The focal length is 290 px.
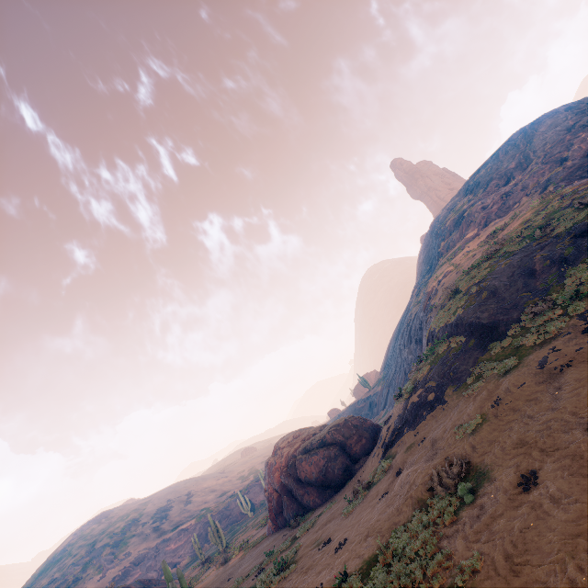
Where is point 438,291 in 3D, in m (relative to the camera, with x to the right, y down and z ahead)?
(14.66, -0.23, 29.78)

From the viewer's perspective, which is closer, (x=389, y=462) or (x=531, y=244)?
(x=389, y=462)

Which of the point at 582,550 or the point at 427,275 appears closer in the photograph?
the point at 582,550

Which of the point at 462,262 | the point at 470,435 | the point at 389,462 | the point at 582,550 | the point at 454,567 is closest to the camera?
the point at 582,550

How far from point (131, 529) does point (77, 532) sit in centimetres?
2074

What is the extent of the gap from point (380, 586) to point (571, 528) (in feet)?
13.6

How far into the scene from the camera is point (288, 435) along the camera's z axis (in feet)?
82.1

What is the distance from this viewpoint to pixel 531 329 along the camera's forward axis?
501 inches

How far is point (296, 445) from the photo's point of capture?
2206cm

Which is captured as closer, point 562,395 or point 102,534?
point 562,395

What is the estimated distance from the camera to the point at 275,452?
77.4ft

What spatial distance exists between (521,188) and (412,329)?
22.5 meters

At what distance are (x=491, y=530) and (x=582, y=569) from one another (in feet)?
7.02

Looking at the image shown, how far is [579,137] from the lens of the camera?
35.4 metres

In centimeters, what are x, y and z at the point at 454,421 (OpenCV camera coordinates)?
(654, 519, 1198)

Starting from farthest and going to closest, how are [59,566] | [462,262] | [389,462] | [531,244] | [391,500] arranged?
[59,566] → [462,262] → [531,244] → [389,462] → [391,500]

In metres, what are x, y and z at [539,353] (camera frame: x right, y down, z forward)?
(9.40, 2.27, 11.24)

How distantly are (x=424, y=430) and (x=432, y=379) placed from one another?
10.8 ft

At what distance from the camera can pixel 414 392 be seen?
16.9 meters

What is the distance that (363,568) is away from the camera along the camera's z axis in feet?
26.2

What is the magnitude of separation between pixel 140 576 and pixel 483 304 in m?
63.1

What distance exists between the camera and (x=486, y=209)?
4100 centimetres

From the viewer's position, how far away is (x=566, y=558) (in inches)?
167
